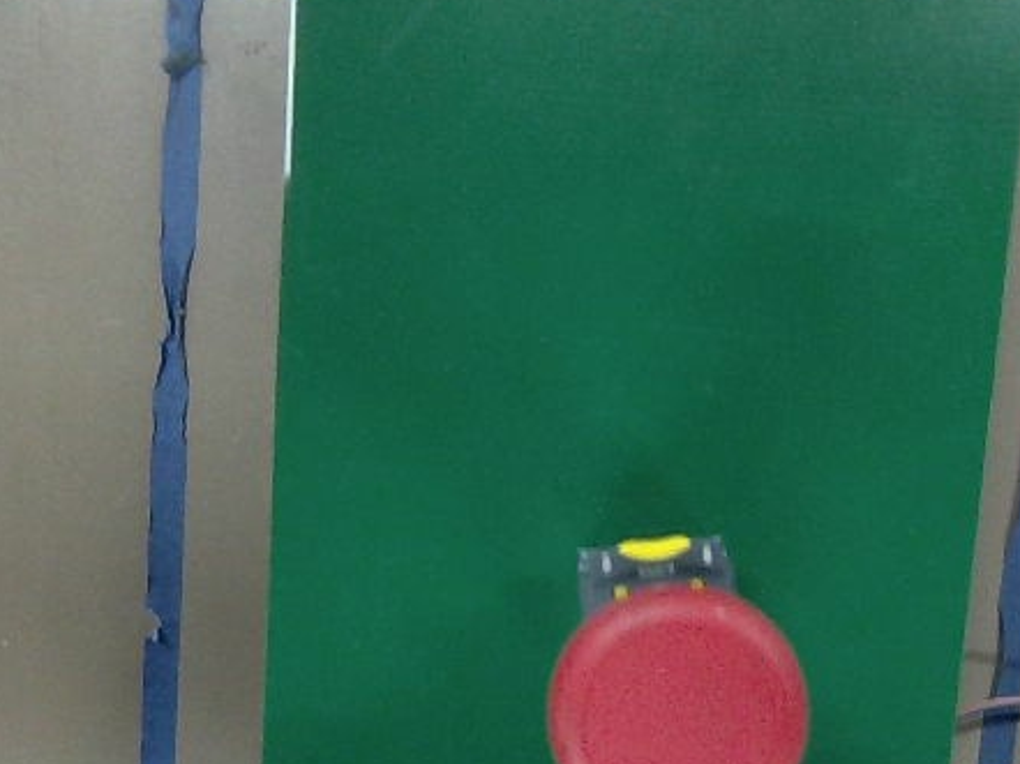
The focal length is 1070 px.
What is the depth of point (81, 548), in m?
0.30
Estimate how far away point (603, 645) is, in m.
0.17
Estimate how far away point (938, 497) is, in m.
0.22
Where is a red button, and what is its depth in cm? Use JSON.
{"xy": [677, 709], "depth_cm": 17.1}
